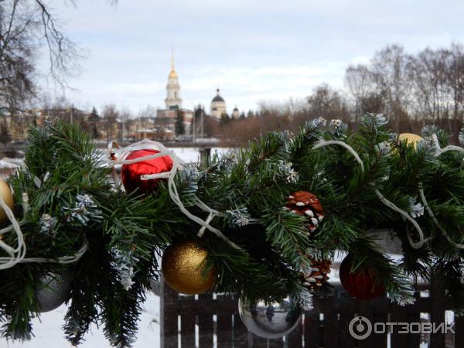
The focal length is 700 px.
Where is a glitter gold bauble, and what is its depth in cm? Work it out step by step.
Location: (187, 268)
Edge pixels: (169, 247), (206, 291)
Size in pixels = √((206 - 169)² + (291 - 247)²) = 57 px
True size ≈ 5.9 cm
Depth = focal length × true size / size in pixels = 700 × 5.9 / 57 = 72.5 cm
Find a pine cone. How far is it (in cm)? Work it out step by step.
Location: (306, 208)
Edge pixels: (292, 193), (319, 222)
Size in pixels = √((319 - 292)² + (222 - 193)²) = 40 px
True size ≈ 3.9 cm
Depth = focal length × true size / size in pixels = 700 × 3.9 / 40 = 68.2 cm
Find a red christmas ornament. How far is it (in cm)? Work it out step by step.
Location: (144, 169)
Edge pixels: (122, 182), (168, 156)
Size in pixels = √((168 - 122)² + (182 - 156)²) = 53 px
True size ≈ 5.3 cm
Depth = focal length × true size / size in pixels = 700 × 5.3 / 53 = 70.0 cm
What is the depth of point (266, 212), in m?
0.71
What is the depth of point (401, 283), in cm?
72.5
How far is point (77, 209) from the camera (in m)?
0.63
